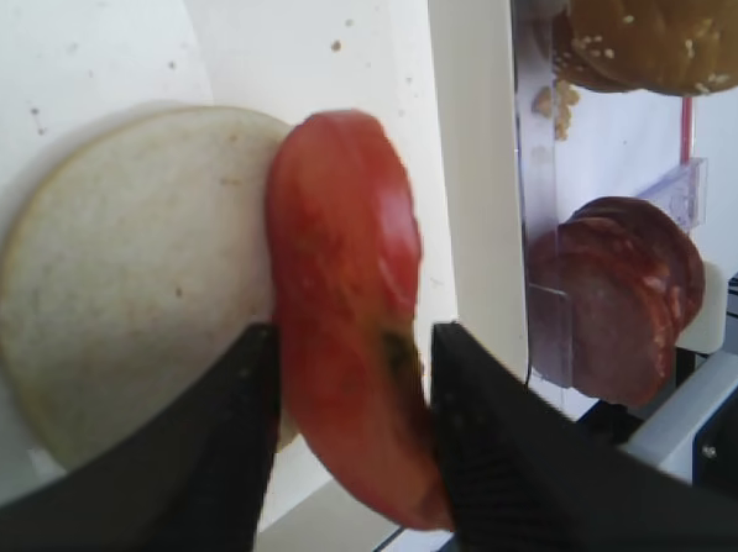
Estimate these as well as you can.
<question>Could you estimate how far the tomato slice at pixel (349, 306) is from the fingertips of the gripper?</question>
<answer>Close to 0.5 in.</answer>
